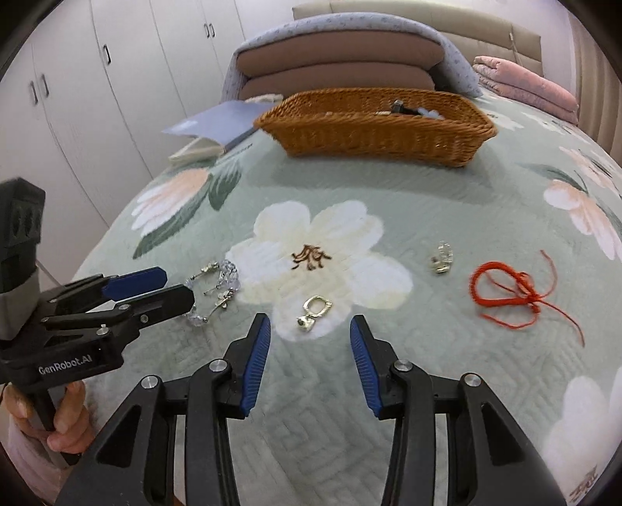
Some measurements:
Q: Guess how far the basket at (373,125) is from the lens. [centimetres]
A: 19.9 centimetres
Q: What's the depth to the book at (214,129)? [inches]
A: 15.0 inches
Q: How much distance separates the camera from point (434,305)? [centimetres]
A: 12.9 centimetres
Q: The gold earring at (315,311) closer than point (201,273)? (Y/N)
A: Y
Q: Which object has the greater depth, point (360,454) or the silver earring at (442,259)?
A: The silver earring at (442,259)
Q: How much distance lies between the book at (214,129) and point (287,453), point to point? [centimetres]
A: 48.1 centimetres
